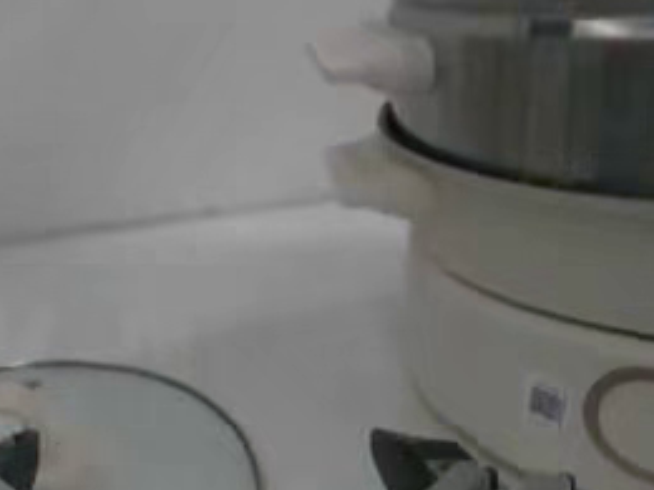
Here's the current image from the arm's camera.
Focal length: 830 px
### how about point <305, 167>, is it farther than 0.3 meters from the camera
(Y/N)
Y

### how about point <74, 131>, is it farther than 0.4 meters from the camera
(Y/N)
Y

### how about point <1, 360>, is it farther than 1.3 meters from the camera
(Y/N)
N

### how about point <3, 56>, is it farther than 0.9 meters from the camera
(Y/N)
N

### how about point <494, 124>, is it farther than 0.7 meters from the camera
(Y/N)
N

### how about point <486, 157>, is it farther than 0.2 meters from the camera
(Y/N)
Y

